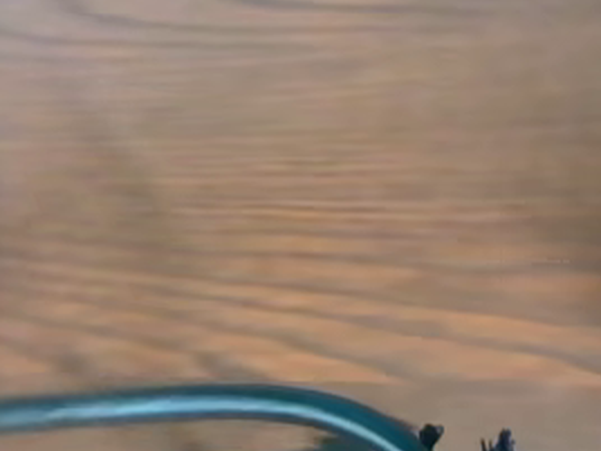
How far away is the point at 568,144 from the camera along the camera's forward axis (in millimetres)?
333

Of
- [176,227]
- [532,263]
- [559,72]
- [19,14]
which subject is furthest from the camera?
[19,14]

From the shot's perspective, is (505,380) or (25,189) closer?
(505,380)

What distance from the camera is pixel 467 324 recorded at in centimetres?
31.6

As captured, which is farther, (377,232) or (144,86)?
(144,86)

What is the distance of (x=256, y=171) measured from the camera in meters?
0.398

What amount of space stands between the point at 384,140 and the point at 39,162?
20.9 centimetres

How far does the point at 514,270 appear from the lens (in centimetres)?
31.8

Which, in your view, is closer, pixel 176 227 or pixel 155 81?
pixel 176 227

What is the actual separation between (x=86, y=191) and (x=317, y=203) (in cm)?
14.0

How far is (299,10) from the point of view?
1.432 ft

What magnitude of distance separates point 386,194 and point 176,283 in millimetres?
116

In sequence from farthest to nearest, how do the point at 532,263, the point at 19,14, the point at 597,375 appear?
1. the point at 19,14
2. the point at 532,263
3. the point at 597,375

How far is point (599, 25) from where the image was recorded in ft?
1.163

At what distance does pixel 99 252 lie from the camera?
41.5 centimetres

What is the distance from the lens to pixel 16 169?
0.465 meters

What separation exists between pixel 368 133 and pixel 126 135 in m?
0.146

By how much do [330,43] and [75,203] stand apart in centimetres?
16.7

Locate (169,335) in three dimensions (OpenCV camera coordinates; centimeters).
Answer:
(-6.2, 5.5, 37.5)

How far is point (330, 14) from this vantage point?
426 mm

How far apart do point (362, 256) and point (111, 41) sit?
231 mm

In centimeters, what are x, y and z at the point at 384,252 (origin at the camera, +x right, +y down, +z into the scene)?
(4.1, 1.3, 34.7)

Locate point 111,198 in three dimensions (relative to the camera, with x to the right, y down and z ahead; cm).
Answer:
(-10.0, -1.4, 42.8)
